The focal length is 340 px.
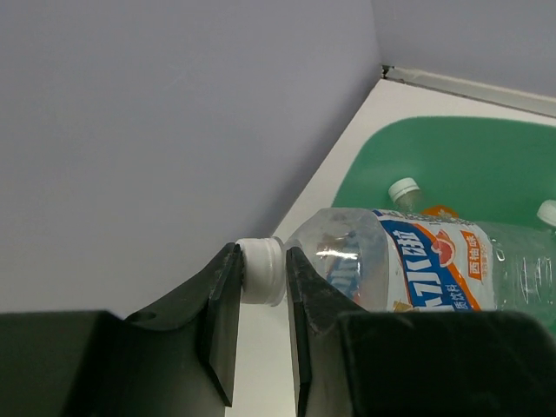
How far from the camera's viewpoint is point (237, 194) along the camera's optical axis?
1.745 ft

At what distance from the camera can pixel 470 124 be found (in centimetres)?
28.3

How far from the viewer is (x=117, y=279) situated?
1.417 feet

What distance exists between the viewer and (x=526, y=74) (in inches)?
20.77

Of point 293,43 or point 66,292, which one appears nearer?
point 66,292

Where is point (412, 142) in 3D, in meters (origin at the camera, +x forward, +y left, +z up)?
(0.313, -0.122, 0.066)

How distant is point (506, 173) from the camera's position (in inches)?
11.96

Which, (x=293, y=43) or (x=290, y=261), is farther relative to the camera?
(x=293, y=43)

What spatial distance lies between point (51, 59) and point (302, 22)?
0.332 meters

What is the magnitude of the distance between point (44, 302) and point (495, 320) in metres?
0.448

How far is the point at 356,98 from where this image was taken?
0.676 meters

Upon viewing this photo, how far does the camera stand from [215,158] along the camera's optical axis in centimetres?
46.7

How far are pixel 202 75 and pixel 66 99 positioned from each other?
0.494 feet

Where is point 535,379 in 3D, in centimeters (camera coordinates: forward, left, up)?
(3.2, -2.4, -1.6)

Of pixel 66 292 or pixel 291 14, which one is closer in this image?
pixel 66 292

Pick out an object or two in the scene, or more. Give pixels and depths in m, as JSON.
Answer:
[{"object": "lilac wall", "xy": [174, 104], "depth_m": 0.387}, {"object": "orange bottle", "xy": [407, 191], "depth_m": 0.353}, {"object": "labelled bottle", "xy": [417, 261], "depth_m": 0.168}]

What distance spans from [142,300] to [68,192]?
31.5 cm

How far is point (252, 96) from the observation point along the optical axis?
47.1 cm
